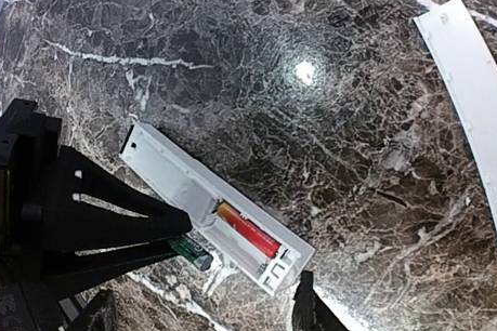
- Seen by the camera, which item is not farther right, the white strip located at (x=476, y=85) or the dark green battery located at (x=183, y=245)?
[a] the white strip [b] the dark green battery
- b
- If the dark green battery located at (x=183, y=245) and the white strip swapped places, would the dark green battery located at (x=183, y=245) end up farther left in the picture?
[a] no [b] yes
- a
